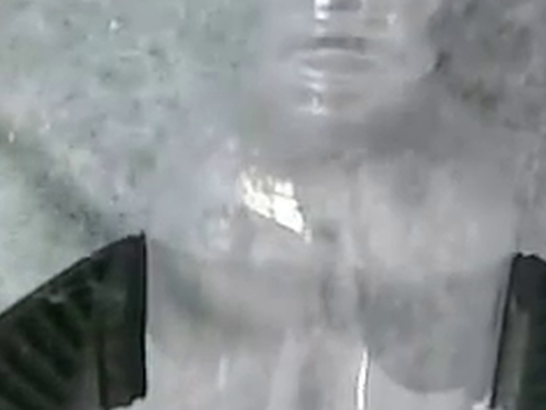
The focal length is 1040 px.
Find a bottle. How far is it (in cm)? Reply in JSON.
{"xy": [334, 223], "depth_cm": 12.4}
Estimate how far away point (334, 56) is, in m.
0.123
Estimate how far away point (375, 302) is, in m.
0.126
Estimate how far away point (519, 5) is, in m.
0.125
